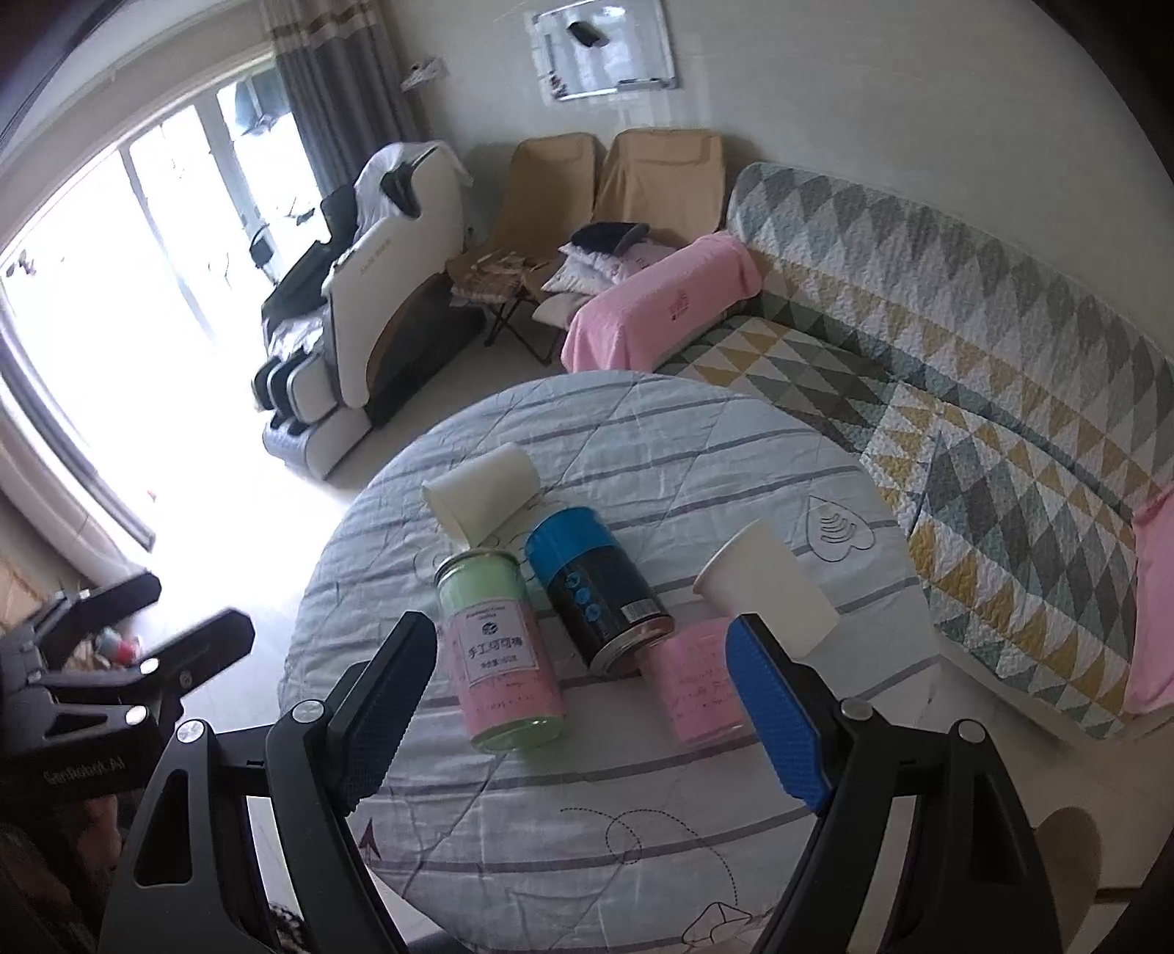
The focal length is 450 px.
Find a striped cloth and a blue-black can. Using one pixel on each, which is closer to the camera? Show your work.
Striped cloth: pixel (613, 836), depth ~ 22.8 cm
Blue-black can: pixel (609, 610), depth ~ 27.1 cm
Comparison: 22.8 < 27.1
Answer: striped cloth
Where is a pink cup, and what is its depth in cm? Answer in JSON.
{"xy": [687, 671], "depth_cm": 24.4}
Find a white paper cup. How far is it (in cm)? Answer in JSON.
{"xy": [756, 574], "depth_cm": 26.6}
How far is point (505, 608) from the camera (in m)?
0.28
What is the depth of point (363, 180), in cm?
153.9
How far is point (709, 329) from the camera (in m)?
1.13
